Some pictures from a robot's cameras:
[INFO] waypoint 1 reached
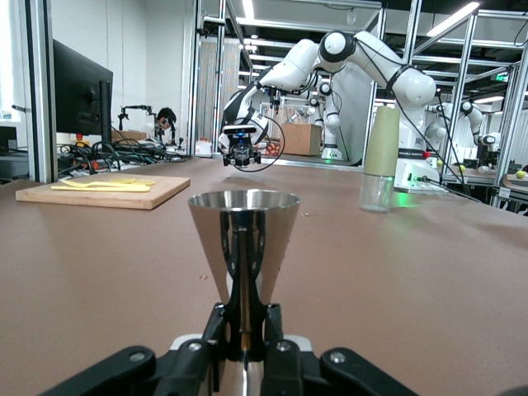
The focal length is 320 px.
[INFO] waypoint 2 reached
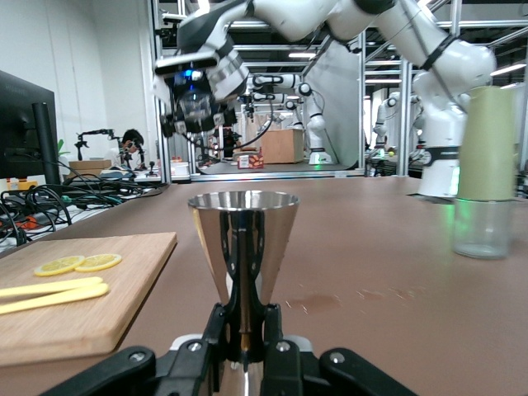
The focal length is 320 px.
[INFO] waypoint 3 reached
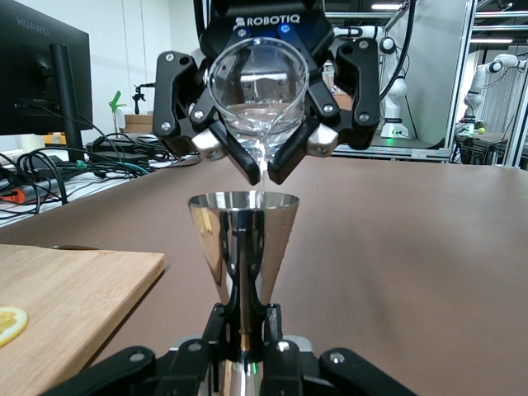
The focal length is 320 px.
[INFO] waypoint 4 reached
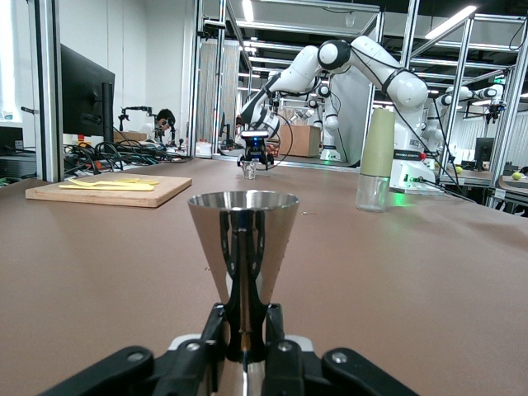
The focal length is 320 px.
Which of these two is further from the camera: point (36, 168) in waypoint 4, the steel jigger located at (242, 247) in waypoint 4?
point (36, 168) in waypoint 4
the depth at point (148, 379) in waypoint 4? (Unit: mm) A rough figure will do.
approx. 106 millimeters
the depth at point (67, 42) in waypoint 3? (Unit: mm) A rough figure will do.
approx. 950 millimeters
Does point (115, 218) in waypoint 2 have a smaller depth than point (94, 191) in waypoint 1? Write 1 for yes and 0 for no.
0
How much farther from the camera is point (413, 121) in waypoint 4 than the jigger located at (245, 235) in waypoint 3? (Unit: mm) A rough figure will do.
1016 millimeters
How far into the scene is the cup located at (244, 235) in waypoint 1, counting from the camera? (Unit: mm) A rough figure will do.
approx. 114 millimeters
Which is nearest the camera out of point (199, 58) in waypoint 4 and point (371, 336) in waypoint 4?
point (371, 336) in waypoint 4
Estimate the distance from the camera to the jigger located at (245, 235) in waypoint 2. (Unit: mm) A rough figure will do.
approx. 115 millimeters
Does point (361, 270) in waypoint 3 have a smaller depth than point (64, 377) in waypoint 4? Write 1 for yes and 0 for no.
0
